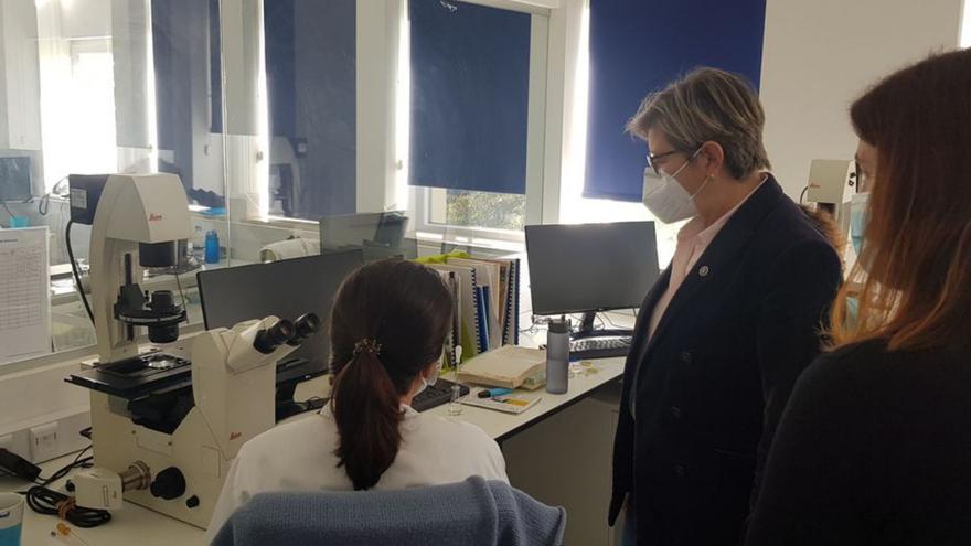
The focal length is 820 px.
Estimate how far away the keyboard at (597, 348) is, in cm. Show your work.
Opposite edges: (570, 350), (630, 345)
Real size across the view: about 22.6 cm
Apparent size = sqrt((630 - 570)^2 + (350 - 345)^2) = 60 px
Distance from the camera = focal length * real size / apparent size = 820 * 22.6 / 60 = 308.9 cm
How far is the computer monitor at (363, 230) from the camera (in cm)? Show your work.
Opposite edges: (319, 232), (406, 229)
Real size across the view: about 31.4 cm
Apparent size = sqrt((406 - 319)^2 + (232 - 229)^2) = 87 px
Distance from the camera = focal length * real size / apparent size = 820 * 31.4 / 87 = 296.0 cm
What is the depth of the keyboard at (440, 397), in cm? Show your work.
Opposite edges: (411, 406), (468, 386)
Real size across the view: about 17.9 cm
Apparent size = sqrt((468 - 411)^2 + (406 - 386)^2) = 60 px
Distance from the camera = focal length * real size / apparent size = 820 * 17.9 / 60 = 244.6 cm
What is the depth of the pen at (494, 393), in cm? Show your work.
Opposite edges: (477, 395), (511, 390)
Real size across the view: about 10.5 cm
Apparent size = sqrt((511 - 477)^2 + (395 - 390)^2) = 34 px
Distance from the camera = focal length * real size / apparent size = 820 * 10.5 / 34 = 253.2 cm
